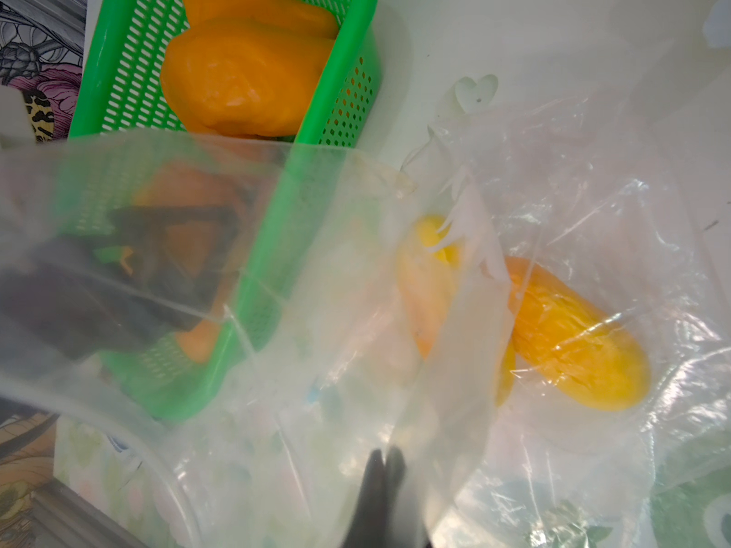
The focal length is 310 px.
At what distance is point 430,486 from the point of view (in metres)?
0.079

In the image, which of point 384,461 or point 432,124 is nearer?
point 384,461

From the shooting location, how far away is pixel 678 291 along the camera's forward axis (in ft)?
0.613

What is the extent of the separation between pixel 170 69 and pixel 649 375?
391mm

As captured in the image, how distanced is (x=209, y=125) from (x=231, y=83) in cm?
4.3

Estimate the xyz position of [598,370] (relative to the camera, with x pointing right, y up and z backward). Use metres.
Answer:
(0.146, -0.056, -0.180)

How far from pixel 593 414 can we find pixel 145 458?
0.482 m

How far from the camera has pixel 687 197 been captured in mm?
190

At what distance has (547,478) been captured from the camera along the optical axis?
21.4 cm

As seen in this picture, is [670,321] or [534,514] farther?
[534,514]

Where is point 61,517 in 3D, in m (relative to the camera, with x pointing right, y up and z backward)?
(-0.481, -0.361, -0.502)

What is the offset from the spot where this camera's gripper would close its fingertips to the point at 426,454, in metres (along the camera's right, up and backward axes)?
(0.013, 0.001, 0.000)

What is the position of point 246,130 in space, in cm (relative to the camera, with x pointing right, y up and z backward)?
(-9.3, 10.5, -25.3)

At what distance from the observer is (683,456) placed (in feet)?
0.600

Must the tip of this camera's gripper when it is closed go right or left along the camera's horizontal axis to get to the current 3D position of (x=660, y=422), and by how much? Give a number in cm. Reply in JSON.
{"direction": "right", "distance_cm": 18.8}

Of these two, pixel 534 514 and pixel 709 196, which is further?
pixel 534 514

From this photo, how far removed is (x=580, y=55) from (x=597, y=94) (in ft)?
0.101

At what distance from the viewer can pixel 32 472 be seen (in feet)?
1.731

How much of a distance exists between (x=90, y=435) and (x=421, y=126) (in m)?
0.604

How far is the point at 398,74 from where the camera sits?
28.0cm

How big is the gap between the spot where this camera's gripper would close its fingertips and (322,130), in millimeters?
189

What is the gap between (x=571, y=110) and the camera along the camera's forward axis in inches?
8.67

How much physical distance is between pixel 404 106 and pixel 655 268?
0.224 m

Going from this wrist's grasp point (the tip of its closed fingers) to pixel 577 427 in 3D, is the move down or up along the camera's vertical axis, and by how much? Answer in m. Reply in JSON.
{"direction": "down", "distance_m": 0.048}

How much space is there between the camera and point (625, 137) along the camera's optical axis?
206 millimetres
